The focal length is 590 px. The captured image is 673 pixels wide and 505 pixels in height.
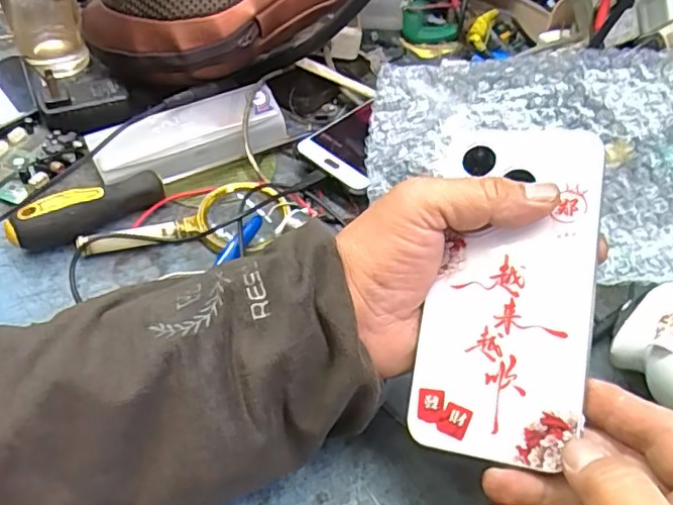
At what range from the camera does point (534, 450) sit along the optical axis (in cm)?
25.8

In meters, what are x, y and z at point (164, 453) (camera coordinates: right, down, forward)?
(-0.077, 0.091, 0.268)

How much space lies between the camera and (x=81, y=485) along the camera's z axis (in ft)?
0.86

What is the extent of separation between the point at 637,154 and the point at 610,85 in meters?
0.05

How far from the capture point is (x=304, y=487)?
0.33 m

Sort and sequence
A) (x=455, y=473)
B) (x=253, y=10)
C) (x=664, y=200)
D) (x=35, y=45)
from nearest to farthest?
1. (x=455, y=473)
2. (x=664, y=200)
3. (x=253, y=10)
4. (x=35, y=45)

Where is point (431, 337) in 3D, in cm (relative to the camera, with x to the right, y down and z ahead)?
(4.7, 4.2, 29.2)

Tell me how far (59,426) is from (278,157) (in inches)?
12.11

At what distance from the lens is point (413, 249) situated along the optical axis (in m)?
0.27

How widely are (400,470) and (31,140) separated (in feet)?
1.31

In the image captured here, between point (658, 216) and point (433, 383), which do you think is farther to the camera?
point (658, 216)

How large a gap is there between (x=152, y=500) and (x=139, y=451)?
2.5 centimetres

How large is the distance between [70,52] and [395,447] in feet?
1.59

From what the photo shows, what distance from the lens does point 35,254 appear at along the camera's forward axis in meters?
0.43

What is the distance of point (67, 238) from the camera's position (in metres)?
0.43

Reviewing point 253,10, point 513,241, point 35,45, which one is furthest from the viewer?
point 35,45

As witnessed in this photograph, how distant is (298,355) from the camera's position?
26.4 centimetres

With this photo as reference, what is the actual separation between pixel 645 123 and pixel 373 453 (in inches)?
10.54

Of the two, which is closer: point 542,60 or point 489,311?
point 489,311

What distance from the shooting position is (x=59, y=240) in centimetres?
42.7

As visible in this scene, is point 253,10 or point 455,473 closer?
point 455,473

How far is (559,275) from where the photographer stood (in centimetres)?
27.5

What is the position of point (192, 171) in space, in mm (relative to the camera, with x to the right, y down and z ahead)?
(-117, -66, 481)
